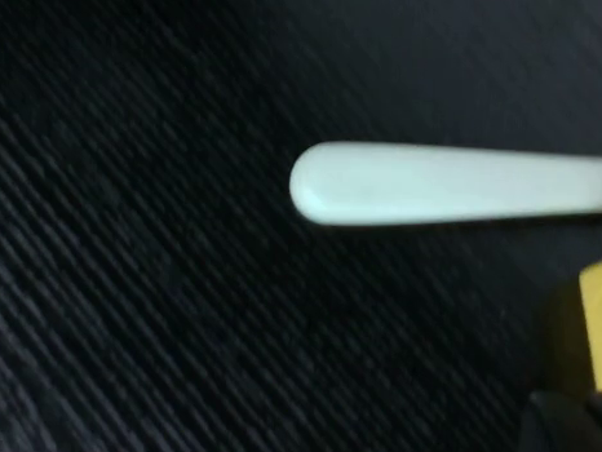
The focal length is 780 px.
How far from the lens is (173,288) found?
22.4 centimetres

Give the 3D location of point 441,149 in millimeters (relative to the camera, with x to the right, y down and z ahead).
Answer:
(39, -22, 223)

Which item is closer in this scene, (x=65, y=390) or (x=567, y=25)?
(x=65, y=390)

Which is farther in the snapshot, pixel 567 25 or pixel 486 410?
pixel 567 25

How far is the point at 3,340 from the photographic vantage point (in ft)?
0.724

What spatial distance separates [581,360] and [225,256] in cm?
10.4

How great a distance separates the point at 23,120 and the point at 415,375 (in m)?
0.137

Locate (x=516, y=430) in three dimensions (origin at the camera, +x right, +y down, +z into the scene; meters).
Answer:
(0.059, 0.056, 0.218)

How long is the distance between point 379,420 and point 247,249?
0.061 metres

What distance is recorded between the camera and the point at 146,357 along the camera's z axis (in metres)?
0.220

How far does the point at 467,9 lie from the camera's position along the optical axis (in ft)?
0.791

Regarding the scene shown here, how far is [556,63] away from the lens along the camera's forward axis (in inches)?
9.38

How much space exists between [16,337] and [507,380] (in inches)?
5.47

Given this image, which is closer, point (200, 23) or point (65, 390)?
point (65, 390)

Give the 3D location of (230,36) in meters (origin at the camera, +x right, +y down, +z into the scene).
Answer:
(-0.021, -0.057, 0.238)

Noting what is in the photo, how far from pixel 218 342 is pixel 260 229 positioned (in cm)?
3.5

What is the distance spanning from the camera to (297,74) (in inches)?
9.31

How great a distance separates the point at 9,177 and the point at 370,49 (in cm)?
11.4

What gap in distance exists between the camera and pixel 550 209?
218mm

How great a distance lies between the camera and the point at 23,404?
8.57 inches

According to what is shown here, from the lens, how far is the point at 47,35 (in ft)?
0.778
